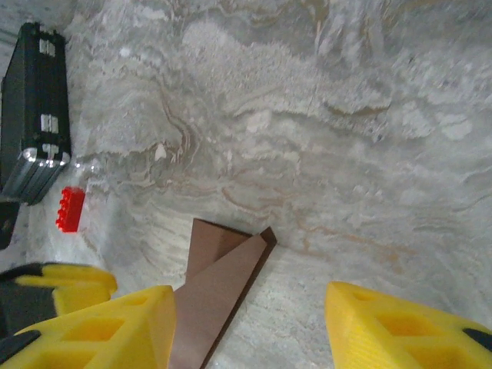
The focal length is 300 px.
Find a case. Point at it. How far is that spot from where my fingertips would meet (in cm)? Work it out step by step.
Where the fingertips would meet: pixel (250, 298), depth ≈ 9.3 cm
Case: pixel (31, 116), depth ≈ 47.7 cm
Ahead = object depth − fingertip depth = 47.7 − 9.3 = 38.4 cm
Right of the fingertips ≈ -34.7 cm
Down from the fingertips ≈ -14.5 cm
Straight-line distance = √(ahead² + right² + down²) = √(38.4² + (-34.7)² + (-14.5)²) = 53.7 cm
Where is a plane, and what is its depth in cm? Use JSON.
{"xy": [219, 281], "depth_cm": 22.7}
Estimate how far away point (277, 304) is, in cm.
20.0
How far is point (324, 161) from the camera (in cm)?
18.7
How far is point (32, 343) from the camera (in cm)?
6.1
